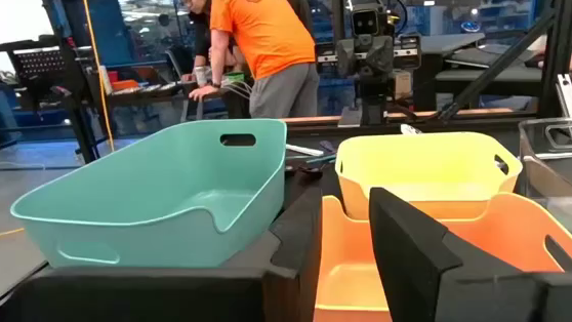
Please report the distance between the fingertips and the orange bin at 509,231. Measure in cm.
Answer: 26.4
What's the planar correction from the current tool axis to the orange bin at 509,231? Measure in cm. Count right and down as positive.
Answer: (16.9, 12.4)
